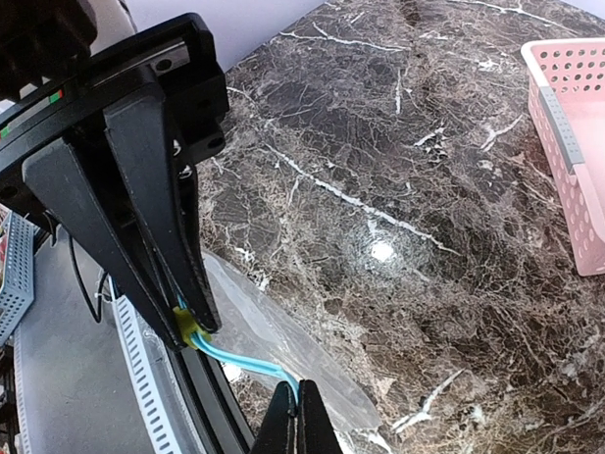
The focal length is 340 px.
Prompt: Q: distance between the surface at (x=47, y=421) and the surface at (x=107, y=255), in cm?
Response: 54.7 cm

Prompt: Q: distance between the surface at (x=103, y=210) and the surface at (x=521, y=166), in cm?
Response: 33.3 cm

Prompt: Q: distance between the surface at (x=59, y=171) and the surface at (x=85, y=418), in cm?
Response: 44.6 cm

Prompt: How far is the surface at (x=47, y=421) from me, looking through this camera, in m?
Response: 0.371 m

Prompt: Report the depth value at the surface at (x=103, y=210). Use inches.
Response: 3.4 in

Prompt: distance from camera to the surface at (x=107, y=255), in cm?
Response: 8.9 cm

